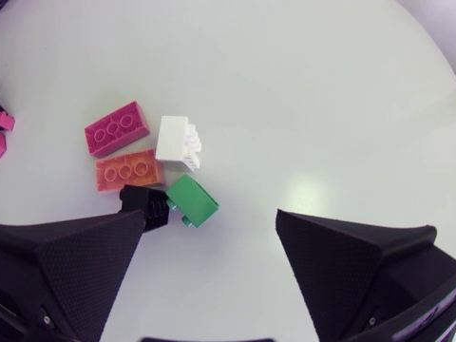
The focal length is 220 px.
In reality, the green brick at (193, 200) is two centimetres wide.
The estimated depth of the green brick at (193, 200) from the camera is fourteen centimetres.
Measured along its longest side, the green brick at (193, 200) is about three centimetres.
